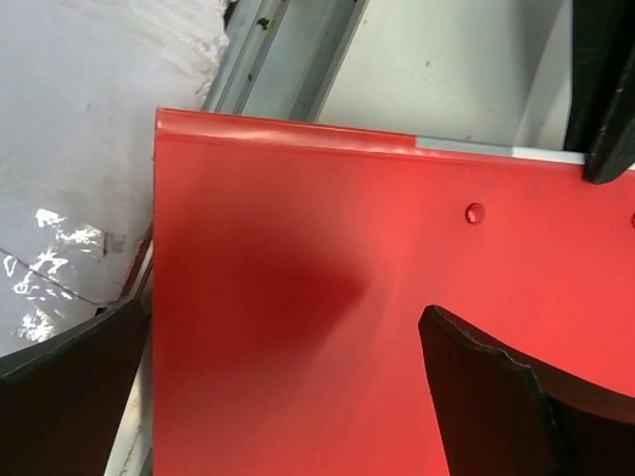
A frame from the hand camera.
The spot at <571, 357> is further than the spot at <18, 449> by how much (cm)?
approximately 12.7cm
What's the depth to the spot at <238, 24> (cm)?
approximately 18.8cm
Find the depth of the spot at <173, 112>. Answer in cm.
approximately 14.1cm
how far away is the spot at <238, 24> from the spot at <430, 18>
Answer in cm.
approximately 8.5cm
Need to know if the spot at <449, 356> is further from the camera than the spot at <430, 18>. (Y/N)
N
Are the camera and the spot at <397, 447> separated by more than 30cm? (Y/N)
N
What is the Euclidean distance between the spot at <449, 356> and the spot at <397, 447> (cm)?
approximately 7.4cm
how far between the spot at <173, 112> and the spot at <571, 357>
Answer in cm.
approximately 18.9cm
